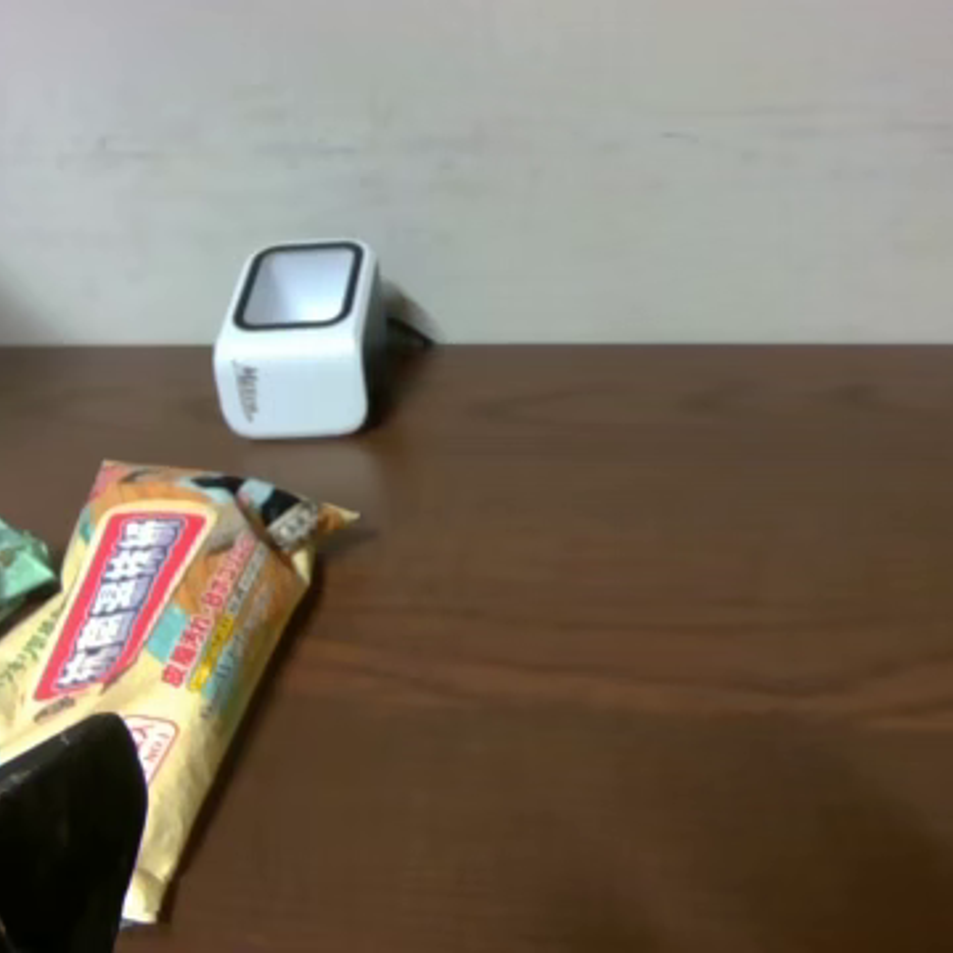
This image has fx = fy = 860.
> Determine whether the orange-printed packet near <144, 647> is within 42 centimetres of the end-effector fingertips. True or false?
true
